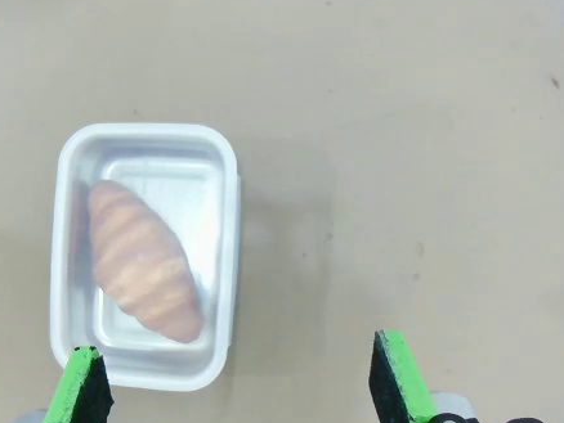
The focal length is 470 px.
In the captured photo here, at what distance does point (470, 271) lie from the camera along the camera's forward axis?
39.5 centimetres

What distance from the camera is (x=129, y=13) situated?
0.39 metres

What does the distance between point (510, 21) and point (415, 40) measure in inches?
4.62

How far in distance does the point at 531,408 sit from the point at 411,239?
218 millimetres

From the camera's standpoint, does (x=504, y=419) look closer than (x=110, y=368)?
No

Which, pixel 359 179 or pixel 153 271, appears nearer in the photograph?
pixel 153 271

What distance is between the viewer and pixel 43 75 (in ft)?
1.25

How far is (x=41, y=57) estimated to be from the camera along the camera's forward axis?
0.38m

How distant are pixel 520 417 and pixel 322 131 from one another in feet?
1.10

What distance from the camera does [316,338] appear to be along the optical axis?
1.256 ft

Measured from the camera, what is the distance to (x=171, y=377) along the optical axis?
13.29 inches

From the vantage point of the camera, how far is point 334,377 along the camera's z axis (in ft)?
1.25

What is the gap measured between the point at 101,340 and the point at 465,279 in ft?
1.06

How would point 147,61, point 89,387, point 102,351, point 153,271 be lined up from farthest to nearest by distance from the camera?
point 147,61, point 102,351, point 153,271, point 89,387

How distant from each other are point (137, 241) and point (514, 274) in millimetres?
334

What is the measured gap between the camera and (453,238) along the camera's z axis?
39.5 centimetres

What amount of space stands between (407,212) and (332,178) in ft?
0.23

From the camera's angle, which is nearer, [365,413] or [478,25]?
[365,413]

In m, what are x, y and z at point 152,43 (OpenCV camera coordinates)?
(-0.112, -0.152, 0.388)

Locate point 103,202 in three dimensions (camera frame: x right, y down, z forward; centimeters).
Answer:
(-14.0, -0.8, 35.0)

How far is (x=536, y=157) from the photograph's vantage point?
40.6 centimetres

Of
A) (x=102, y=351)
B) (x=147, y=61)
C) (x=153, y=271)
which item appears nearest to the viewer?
(x=153, y=271)

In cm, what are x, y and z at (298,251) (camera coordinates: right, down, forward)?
(1.4, 3.3, 38.6)
